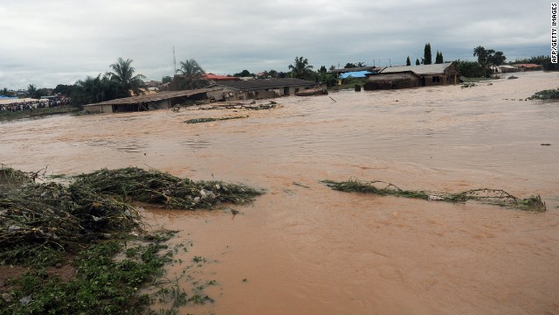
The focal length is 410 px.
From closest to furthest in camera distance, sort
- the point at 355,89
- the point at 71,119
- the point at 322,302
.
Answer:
the point at 322,302
the point at 71,119
the point at 355,89

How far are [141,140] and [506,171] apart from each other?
13890 millimetres

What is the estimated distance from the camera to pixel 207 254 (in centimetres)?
533

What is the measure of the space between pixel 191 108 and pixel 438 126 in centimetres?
2271

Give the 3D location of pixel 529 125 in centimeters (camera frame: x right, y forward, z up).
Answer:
(873, 1417, 111)

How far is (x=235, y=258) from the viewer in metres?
5.20

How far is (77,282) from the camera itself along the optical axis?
422cm

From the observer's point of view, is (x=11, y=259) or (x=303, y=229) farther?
(x=303, y=229)

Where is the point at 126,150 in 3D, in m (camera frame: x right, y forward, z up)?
(-5.55, 14.71, 0.24)

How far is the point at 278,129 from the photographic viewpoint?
18062 mm

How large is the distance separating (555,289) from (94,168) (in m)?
11.1

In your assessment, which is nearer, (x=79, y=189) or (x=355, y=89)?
(x=79, y=189)

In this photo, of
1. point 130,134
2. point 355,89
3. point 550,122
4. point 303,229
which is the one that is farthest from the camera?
point 355,89

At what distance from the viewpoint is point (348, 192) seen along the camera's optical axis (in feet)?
25.6

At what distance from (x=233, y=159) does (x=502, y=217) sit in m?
7.32

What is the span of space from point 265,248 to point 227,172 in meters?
4.77

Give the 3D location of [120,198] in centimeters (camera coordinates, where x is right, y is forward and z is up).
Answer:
(-282, 718, -72)

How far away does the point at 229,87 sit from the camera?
39031mm

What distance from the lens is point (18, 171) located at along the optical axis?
9.60 meters

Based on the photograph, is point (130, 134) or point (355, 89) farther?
point (355, 89)

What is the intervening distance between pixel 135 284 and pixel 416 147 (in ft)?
30.5

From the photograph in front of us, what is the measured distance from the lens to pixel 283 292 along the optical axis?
4.38m

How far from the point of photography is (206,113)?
28266 millimetres
